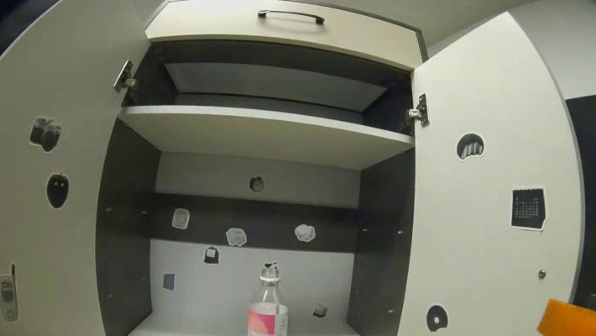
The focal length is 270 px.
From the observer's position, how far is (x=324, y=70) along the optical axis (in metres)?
0.490

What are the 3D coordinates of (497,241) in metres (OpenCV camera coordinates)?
(0.190, 0.067, 0.196)

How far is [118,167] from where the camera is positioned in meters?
0.374

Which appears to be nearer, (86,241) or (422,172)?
(86,241)

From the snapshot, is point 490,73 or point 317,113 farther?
point 317,113

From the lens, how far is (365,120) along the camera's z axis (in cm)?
64.1

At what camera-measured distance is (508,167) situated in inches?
8.07

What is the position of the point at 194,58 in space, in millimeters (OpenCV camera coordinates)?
(-196, -252, 457)

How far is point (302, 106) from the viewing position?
658 mm

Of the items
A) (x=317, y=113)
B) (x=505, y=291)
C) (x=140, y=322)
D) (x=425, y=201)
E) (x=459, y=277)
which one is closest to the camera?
(x=505, y=291)

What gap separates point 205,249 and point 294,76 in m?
0.462

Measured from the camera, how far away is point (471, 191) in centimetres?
25.2

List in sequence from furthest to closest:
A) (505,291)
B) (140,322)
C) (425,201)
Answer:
(140,322), (425,201), (505,291)

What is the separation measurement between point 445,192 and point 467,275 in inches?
4.75

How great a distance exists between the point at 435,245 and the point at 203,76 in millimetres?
579

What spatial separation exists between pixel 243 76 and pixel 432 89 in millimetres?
384

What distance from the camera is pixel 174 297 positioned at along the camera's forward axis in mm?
494

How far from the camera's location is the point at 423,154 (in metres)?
0.360

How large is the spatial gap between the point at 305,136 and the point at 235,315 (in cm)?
45.8

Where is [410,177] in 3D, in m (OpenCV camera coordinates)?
(0.182, 0.012, 0.413)

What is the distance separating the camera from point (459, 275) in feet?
0.751

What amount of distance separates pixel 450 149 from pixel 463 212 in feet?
0.309

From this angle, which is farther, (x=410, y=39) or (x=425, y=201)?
(x=410, y=39)
